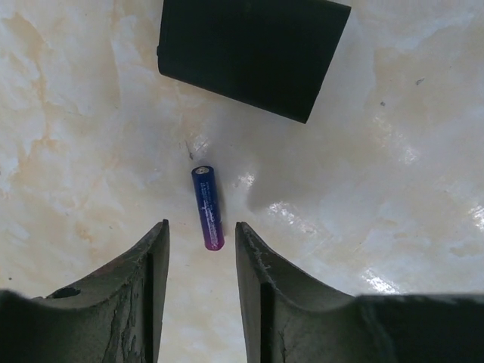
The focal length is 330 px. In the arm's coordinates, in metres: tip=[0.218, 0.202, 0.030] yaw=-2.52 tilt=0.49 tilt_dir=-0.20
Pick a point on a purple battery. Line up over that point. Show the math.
Purple battery: at (208, 206)
Going straight down, the gripper lands at: (209, 217)
Offset right in the image ≈ -0.001 m
Offset up in the image ≈ 0.006 m
Image right, in the arm's axes = (cos(yaw), sin(yaw)) = (cos(-2.52), sin(-2.52)) = (-0.813, -0.582)
Image up, in the arm's axes = (-sin(yaw), cos(yaw)) = (0.582, -0.813)
Move = offset right × image right + offset up × image up = -0.001 × (-0.813, -0.582) + 0.006 × (0.582, -0.813) = (0.004, -0.004) m
New position = tip + move = (0.218, 0.202) + (0.004, -0.004) = (0.222, 0.198) m
Length of the move = √(0.004² + (-0.004)²) = 0.006 m
Lined up before the move (within 0.02 m)? 0.006 < 0.02, so yes
